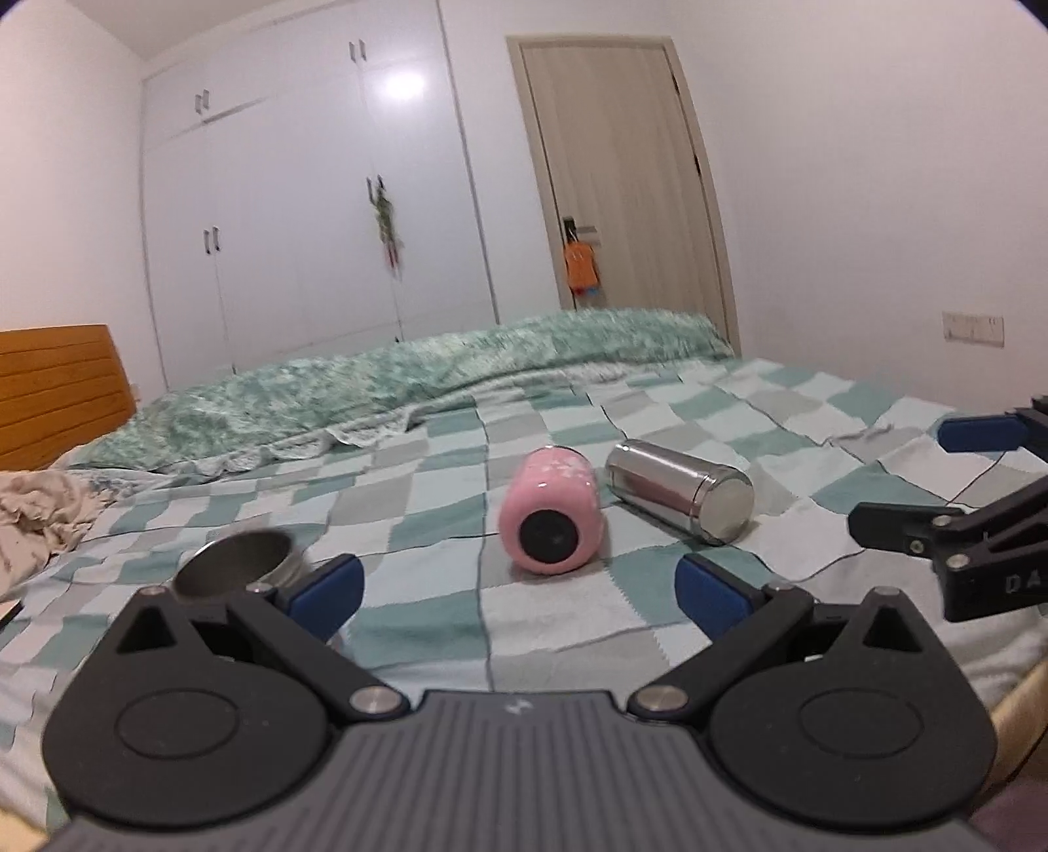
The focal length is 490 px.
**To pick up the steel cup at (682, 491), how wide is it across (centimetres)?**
That'd be about 6.3 centimetres.

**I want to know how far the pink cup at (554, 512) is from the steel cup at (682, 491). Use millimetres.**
108 millimetres or so.

